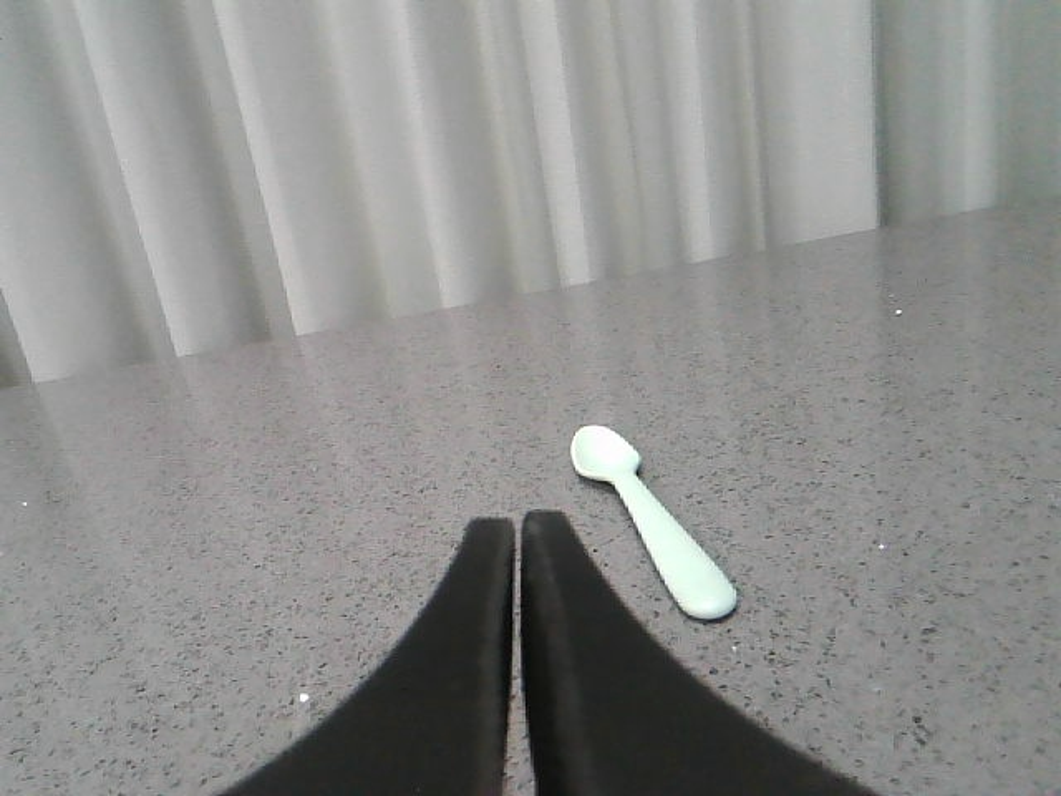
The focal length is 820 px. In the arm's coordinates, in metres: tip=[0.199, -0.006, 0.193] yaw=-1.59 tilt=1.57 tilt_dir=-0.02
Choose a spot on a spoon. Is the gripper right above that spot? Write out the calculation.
Spoon: pixel (652, 519)
Going straight down, the gripper lands: below the image
Error right in the image ≈ 0.046 m
Error up in the image ≈ 0.210 m
Image right, in the arm's axes = (cos(yaw), sin(yaw)) = (cos(-1.59), sin(-1.59)) = (-0.019, -1.000)
Image up, in the arm's axes = (-sin(yaw), cos(yaw)) = (1.000, -0.019)
Move = error right * image right + error up * image up = 0.046 * (-0.019, -1.000) + 0.210 * (1.000, -0.019) = (0.209, -0.050) m
Target = tip + move = (0.199, -0.006) + (0.209, -0.050) = (0.408, -0.056) m
Length of the move = sqrt(0.209^2 + (-0.050)^2) = 0.215 m
Lined up (within 0.02 m)? 0.215 >= 0.02, so no
